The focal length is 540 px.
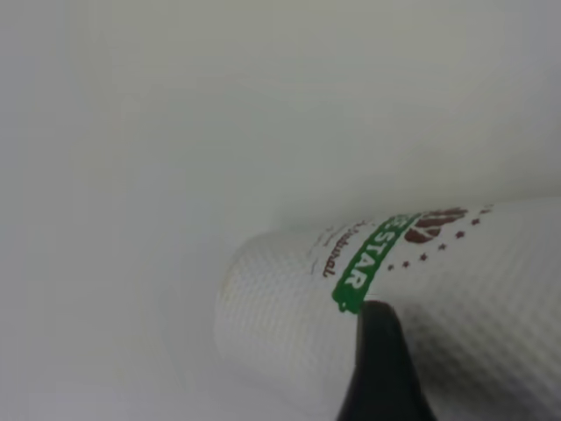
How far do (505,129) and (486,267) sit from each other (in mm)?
88

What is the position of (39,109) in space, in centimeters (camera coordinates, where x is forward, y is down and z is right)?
(34.6, -6.9, -15.8)

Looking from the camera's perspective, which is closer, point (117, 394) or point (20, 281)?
point (117, 394)

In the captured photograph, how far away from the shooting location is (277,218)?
24.4cm

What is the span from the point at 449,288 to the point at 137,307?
0.200m

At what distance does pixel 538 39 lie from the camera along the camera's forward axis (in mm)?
192

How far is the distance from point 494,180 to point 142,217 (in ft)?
0.590

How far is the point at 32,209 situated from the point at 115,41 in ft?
0.384

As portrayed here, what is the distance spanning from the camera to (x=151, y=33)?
0.297m

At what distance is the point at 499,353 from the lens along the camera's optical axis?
115 millimetres

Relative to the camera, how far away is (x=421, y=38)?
0.214 meters

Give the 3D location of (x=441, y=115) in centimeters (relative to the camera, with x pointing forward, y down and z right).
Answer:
(20.8, -3.9, 6.0)

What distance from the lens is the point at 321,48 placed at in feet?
0.781

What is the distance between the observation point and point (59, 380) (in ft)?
1.035

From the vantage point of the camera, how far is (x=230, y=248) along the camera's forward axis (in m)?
0.257

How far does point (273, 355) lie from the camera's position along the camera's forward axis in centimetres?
16.7

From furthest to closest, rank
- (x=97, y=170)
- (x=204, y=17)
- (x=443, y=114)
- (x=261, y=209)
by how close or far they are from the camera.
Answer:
(x=97, y=170) > (x=204, y=17) > (x=261, y=209) > (x=443, y=114)

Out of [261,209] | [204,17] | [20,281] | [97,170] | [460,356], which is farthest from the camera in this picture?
[20,281]

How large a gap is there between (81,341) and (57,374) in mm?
29

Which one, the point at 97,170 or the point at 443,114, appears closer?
the point at 443,114

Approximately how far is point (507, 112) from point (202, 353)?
0.172 m

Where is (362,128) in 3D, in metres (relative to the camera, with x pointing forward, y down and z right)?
(0.225, -0.037, 0.032)
